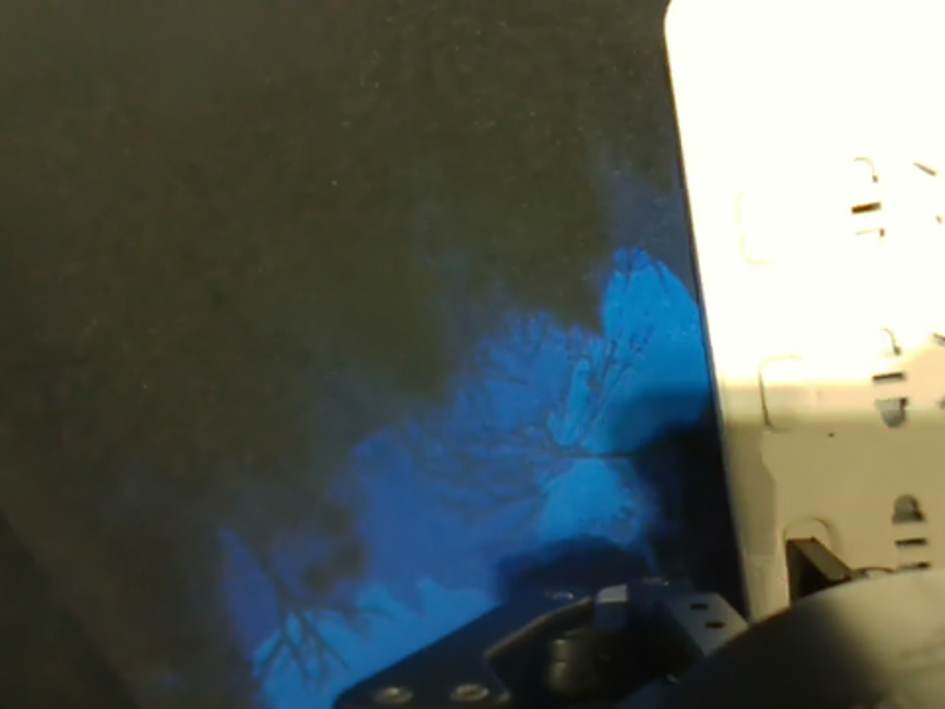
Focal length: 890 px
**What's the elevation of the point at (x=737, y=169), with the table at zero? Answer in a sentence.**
Measured up from the table, the point at (x=737, y=169) is at 2.7 centimeters.

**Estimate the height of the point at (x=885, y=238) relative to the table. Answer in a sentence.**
Relative to the table, the height of the point at (x=885, y=238) is 2.8 centimeters.

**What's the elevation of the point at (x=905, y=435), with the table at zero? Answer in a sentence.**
The point at (x=905, y=435) is 2.8 centimeters above the table.

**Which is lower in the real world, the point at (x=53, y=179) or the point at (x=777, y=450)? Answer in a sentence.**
Of the point at (x=53, y=179) and the point at (x=777, y=450), the point at (x=53, y=179) is lower.

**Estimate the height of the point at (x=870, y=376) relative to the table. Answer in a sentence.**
The point at (x=870, y=376) is 2.8 centimeters above the table.

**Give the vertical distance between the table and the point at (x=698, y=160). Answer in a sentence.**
Measured up from the table, the point at (x=698, y=160) is at 2.7 centimeters.

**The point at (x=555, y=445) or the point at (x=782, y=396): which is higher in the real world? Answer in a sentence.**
The one that's higher is the point at (x=782, y=396).

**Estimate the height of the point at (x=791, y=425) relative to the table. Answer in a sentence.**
Relative to the table, the height of the point at (x=791, y=425) is 2.8 centimeters.

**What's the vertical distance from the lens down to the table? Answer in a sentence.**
The camera is 25.0 centimeters above the table.

